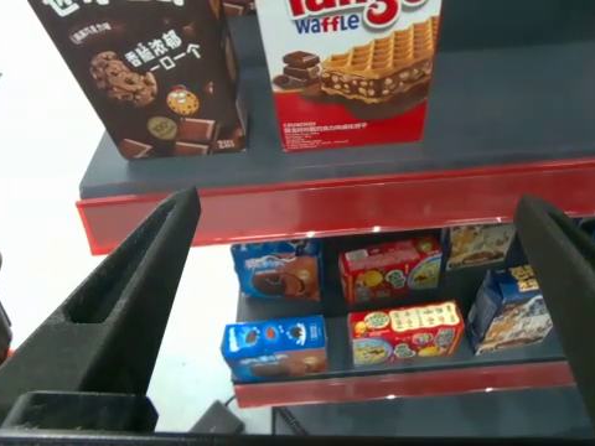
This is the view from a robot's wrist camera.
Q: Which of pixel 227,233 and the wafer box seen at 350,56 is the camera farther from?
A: pixel 227,233
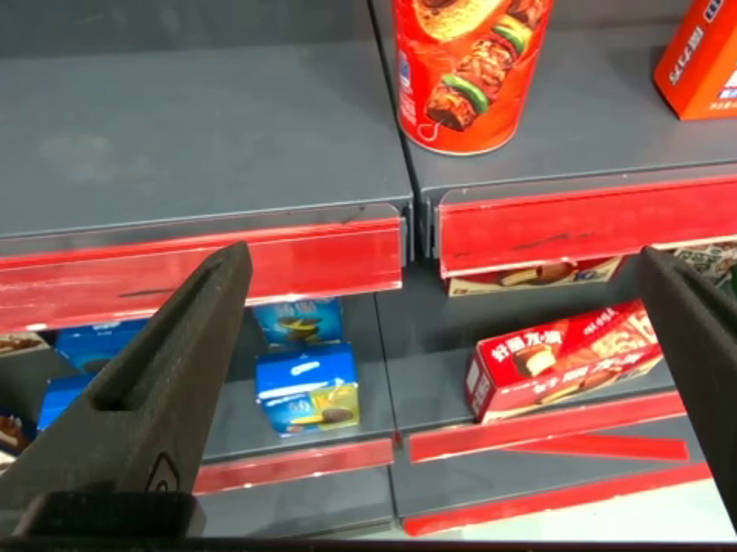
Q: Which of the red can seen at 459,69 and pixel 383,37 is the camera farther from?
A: pixel 383,37
